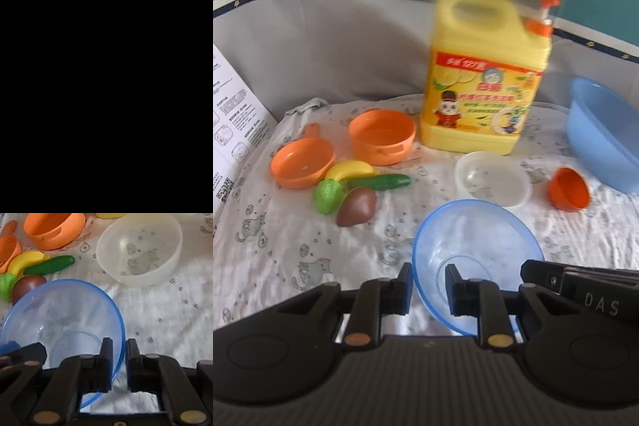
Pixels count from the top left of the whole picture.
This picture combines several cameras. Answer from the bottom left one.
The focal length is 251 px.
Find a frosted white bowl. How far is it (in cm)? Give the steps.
Pixel: (139, 249)
Edges: (95, 249), (182, 249)
Size in pixels = 182 − 95 = 87 px
Real size ≈ 9.1 cm
Depth = focal length × real size ÷ size in pixels = 251 × 9.1 ÷ 87 = 26.3 cm
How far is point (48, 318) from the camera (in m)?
0.182
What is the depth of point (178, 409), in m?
0.059
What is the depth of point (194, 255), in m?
0.260
